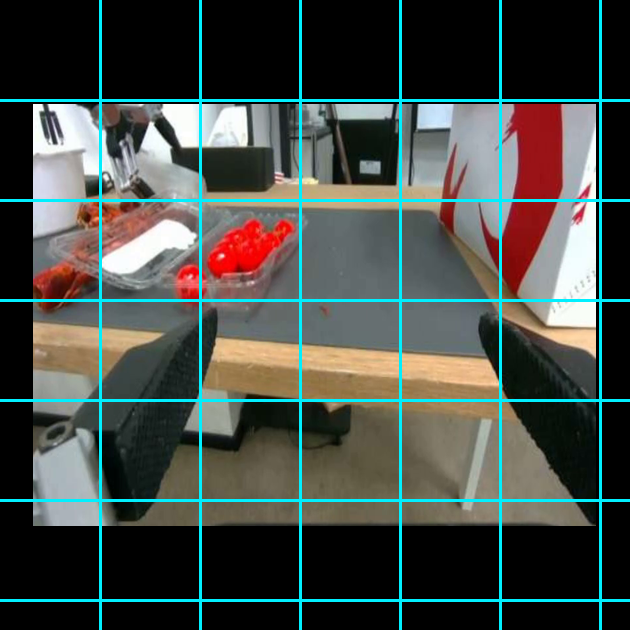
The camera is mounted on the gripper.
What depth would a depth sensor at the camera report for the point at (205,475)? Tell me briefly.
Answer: 1118 mm or so.
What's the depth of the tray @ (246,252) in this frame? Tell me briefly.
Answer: Around 333 mm.
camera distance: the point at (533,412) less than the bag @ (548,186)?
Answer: yes
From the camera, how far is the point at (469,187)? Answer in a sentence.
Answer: The depth is 373 mm.
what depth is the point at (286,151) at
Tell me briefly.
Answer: Depth: 1407 mm.
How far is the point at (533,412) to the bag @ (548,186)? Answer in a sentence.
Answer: The distance is about 224 mm.
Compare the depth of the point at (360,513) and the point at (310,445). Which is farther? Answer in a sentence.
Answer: My answer is the point at (310,445).
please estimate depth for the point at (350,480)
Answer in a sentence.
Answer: That's 1083 mm.
